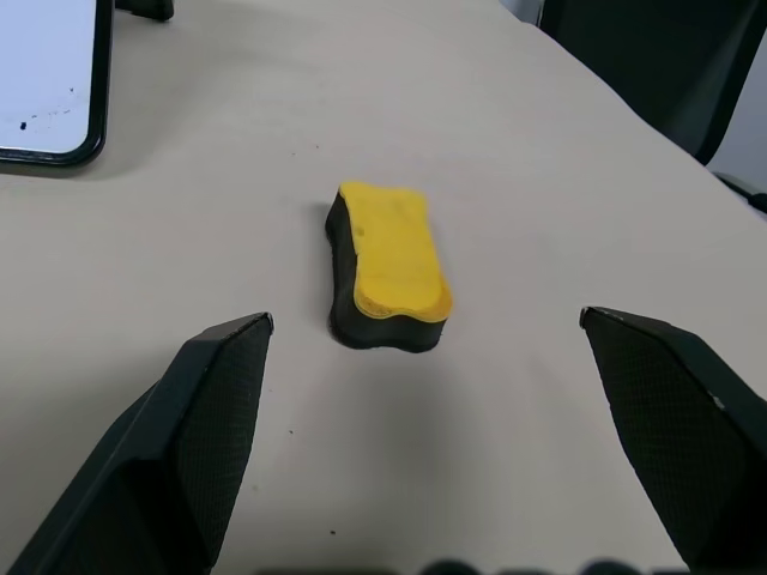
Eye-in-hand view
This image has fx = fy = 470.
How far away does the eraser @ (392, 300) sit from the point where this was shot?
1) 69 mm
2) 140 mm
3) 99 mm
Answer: 2
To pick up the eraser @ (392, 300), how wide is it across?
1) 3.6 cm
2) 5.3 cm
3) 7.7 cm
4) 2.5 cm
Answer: 1
